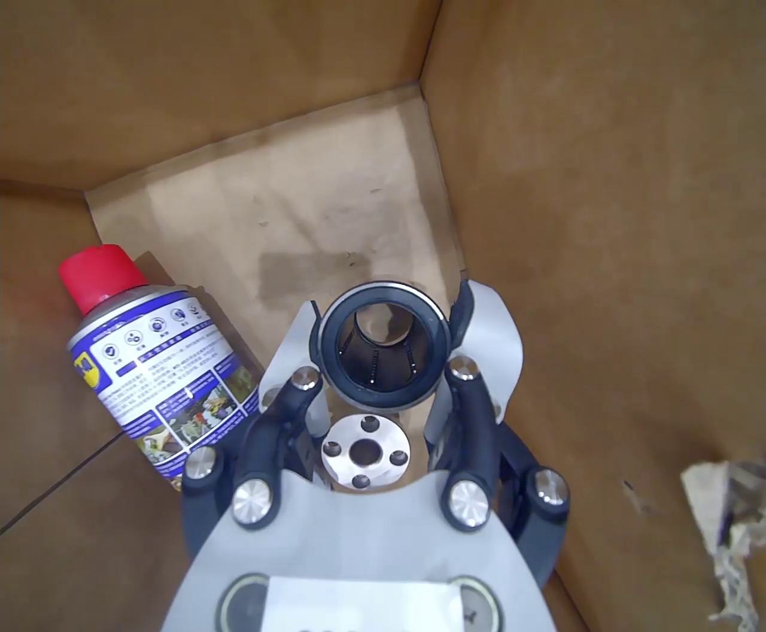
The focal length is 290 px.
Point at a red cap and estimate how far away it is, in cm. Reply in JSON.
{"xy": [94, 275], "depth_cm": 13.3}
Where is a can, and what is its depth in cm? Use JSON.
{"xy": [147, 348], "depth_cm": 12.5}
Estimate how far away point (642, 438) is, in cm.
7.5
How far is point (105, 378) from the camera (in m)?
0.122
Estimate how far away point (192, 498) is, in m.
0.066
